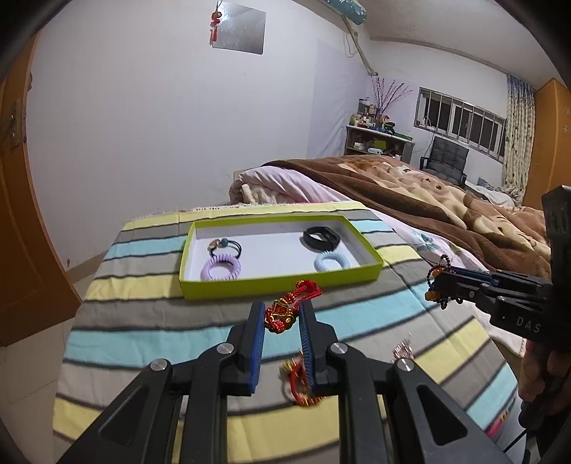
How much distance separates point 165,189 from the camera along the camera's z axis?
1145 mm

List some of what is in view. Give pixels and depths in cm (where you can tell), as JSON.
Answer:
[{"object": "green tray", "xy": [281, 280], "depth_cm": 26.6}, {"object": "striped blanket", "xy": [150, 310], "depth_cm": 23.3}, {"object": "red knotted bracelet", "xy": [291, 307]}]

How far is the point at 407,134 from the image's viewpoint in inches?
81.13

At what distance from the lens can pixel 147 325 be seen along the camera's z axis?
8.45 inches

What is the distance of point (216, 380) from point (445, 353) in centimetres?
28.7

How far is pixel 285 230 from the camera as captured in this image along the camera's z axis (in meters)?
0.404

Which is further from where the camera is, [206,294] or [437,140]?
[437,140]

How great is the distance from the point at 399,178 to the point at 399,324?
107.2 centimetres

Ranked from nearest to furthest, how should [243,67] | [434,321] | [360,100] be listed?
[434,321], [243,67], [360,100]

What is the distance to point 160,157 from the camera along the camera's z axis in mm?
1024

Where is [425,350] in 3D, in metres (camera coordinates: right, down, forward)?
(0.179, 0.126, 0.211)

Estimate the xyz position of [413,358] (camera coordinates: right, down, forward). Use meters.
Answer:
(0.155, 0.130, 0.203)

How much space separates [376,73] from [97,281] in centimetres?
317.5

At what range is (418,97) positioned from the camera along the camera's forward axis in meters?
1.733

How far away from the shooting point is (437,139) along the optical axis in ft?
5.821

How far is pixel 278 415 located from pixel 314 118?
6.978ft

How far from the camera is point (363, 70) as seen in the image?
1879 millimetres
